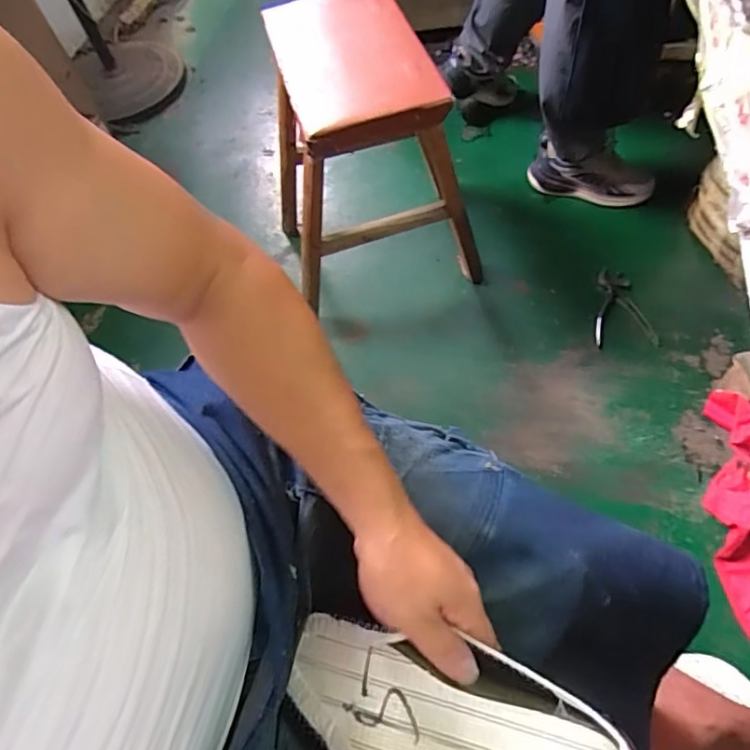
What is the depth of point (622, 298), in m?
1.151
